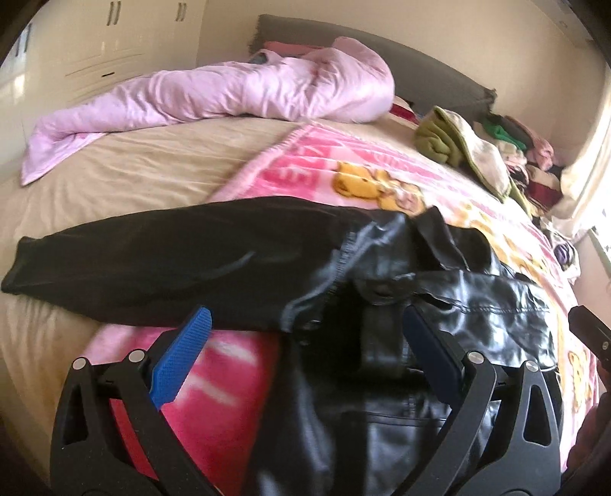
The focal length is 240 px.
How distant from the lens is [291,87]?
617 millimetres

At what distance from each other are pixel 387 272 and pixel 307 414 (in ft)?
0.560

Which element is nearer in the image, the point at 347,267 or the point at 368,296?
the point at 368,296

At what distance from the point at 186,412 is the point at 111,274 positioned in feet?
0.458

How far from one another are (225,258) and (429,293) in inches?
7.58

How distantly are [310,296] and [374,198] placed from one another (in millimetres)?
260

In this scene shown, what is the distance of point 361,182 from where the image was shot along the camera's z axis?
398mm

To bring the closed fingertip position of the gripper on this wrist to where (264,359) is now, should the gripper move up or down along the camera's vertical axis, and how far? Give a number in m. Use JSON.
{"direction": "down", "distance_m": 0.055}

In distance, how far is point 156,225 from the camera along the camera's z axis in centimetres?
22.4

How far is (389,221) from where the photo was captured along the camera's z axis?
0.294 metres

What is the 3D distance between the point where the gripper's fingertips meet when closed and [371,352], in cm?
7.6

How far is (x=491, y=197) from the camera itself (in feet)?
2.154

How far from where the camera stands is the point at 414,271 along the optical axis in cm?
26.3

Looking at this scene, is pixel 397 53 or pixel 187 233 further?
pixel 397 53

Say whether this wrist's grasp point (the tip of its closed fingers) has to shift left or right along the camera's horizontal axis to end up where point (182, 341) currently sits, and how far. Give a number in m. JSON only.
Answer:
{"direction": "left", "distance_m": 0.048}

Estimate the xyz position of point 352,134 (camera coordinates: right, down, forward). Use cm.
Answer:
(15.9, -36.6, 72.0)

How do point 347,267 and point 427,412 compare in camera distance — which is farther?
point 347,267

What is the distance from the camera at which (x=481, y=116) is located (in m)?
1.360

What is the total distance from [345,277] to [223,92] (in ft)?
1.917

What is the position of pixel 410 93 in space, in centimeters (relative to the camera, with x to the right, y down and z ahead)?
(83.7, -119.0, 146.0)

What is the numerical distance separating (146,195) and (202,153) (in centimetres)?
17.0

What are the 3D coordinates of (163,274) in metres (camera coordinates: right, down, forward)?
(-0.124, 0.028, 0.178)

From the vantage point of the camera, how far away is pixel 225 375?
148 millimetres

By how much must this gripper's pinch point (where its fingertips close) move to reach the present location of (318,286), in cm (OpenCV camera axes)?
(1.2, 0.3, 7.1)

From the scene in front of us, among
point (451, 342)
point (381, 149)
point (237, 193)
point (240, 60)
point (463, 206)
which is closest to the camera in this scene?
point (451, 342)

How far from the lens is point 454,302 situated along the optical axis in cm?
20.9

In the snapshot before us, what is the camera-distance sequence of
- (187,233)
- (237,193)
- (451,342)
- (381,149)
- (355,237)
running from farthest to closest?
(381,149) > (237,193) > (355,237) > (187,233) > (451,342)
